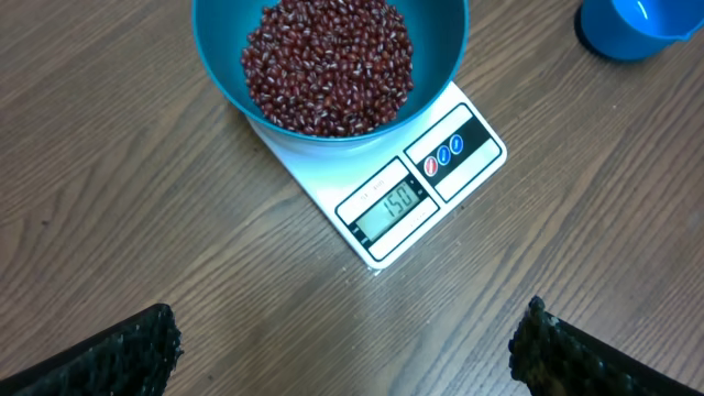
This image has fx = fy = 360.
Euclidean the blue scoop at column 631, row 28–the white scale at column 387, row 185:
235 mm
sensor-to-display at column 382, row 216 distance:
283 mm
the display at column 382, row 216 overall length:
51 mm
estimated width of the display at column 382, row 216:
21 mm
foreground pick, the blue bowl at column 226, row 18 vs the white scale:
The blue bowl
